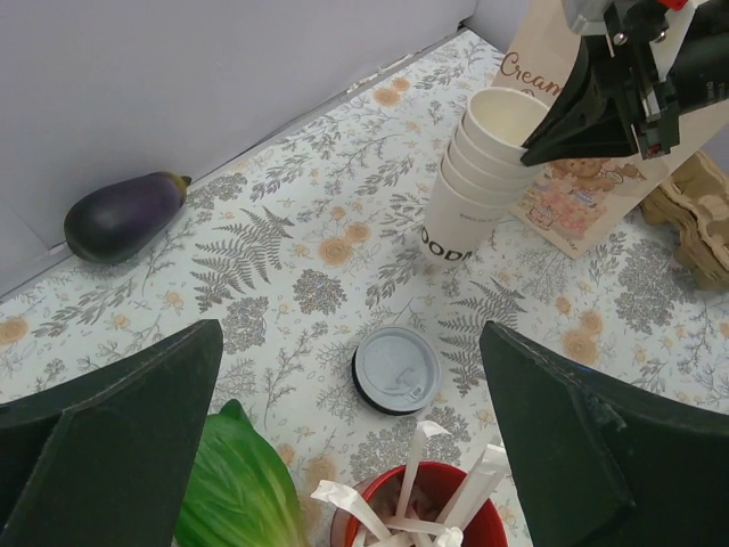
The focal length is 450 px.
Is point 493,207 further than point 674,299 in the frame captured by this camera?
No

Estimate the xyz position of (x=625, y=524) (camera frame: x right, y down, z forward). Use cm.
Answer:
(4.5, 4.1, 7.3)

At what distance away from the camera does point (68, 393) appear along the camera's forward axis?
84 millimetres

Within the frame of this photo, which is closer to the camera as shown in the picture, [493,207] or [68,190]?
[493,207]

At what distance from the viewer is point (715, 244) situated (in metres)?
0.548

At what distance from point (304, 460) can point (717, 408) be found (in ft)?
1.574

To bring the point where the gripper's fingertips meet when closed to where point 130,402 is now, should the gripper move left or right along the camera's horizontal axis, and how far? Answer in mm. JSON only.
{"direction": "left", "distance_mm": 44}

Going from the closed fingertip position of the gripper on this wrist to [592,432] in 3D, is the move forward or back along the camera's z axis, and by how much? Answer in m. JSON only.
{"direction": "back", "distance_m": 0.068}

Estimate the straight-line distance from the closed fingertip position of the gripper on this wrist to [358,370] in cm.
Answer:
30.8

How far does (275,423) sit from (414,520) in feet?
0.582

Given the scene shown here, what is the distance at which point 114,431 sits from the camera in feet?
0.276

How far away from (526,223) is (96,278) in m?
0.538

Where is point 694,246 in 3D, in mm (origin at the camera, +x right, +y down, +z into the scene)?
(430, -39, 560)

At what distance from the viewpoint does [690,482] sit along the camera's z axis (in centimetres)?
5.8

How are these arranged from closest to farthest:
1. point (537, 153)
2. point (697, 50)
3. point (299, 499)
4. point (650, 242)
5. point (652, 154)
point (697, 50), point (652, 154), point (537, 153), point (299, 499), point (650, 242)

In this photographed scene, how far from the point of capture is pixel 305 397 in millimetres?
464

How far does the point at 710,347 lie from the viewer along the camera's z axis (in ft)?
1.818

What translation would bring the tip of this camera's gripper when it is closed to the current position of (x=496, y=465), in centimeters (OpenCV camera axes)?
(8.2, 8.9, 10.4)

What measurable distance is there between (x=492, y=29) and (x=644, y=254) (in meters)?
0.493

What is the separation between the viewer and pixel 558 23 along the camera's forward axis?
407mm

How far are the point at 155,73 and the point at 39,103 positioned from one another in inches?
4.31

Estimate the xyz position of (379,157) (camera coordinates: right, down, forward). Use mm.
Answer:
(34, -168, 628)

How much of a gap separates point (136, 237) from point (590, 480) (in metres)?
0.493

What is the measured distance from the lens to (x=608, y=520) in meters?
0.076

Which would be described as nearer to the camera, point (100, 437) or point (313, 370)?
point (100, 437)

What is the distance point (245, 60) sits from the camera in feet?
1.690

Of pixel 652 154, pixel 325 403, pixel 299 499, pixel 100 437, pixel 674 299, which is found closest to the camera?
pixel 100 437
